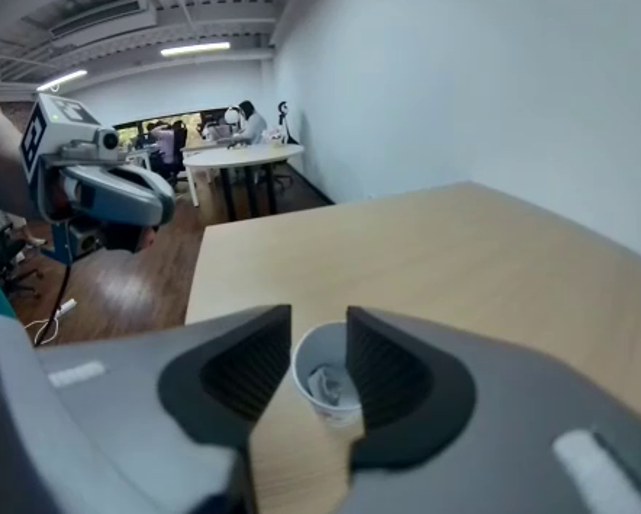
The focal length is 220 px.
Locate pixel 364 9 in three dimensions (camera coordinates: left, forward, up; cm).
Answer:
(-32.6, 87.8, 165.3)

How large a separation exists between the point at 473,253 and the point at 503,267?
0.220ft

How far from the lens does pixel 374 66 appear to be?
1062mm

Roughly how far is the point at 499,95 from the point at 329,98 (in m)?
1.69

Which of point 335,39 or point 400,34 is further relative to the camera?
point 335,39

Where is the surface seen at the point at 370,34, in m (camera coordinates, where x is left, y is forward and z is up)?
(-0.355, 0.958, 1.450)

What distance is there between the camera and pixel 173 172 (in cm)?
308.2

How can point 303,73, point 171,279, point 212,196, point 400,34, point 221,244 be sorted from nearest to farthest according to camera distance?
1. point 221,244
2. point 400,34
3. point 171,279
4. point 303,73
5. point 212,196

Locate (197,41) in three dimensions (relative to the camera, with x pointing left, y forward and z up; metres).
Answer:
(2.791, 2.919, 4.587)

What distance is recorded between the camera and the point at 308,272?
15.31 inches

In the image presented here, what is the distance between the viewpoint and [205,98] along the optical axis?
3824 mm

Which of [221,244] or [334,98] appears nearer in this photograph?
[221,244]

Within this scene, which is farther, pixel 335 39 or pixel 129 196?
pixel 335 39

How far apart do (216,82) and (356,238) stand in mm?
5665

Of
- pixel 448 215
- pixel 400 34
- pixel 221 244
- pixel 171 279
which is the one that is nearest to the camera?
pixel 221 244

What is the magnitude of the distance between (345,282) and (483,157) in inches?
32.60

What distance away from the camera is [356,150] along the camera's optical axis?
1638 millimetres

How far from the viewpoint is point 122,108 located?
125.52 inches

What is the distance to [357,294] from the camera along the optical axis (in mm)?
344

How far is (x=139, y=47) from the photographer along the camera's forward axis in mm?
2485

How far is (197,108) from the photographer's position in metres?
3.89

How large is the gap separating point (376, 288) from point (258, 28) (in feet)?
18.94

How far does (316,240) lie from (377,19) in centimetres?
151.1
